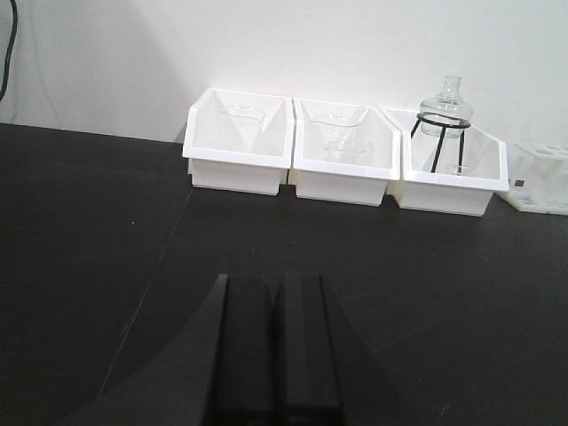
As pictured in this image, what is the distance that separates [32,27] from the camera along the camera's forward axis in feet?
2.500

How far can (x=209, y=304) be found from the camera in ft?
0.327

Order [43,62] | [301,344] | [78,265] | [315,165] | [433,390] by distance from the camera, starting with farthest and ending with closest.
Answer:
[43,62] > [315,165] > [78,265] > [433,390] > [301,344]

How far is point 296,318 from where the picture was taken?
3.70 inches

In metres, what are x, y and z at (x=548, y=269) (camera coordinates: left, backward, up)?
(-0.341, -0.551, -0.091)

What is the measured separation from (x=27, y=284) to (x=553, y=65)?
0.880m

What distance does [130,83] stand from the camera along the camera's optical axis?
805mm

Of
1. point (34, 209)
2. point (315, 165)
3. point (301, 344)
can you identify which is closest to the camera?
point (301, 344)

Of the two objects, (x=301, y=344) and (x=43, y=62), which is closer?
(x=301, y=344)

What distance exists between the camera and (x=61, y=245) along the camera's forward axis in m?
0.472

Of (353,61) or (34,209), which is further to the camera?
(353,61)

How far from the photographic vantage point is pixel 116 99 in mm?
818

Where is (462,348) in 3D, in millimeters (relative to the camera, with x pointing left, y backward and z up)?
(-168, -395, -136)

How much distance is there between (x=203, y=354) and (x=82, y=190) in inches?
22.78

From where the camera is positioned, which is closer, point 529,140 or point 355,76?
point 355,76

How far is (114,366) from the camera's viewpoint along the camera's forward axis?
0.329 meters

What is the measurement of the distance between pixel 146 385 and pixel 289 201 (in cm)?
57.8

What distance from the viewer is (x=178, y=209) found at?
23.07 inches

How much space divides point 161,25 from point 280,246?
1.546 ft

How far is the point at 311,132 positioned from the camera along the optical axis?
2.221 ft

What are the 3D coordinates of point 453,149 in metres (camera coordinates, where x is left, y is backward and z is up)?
(-0.295, -0.722, 0.075)

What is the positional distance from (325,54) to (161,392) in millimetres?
776
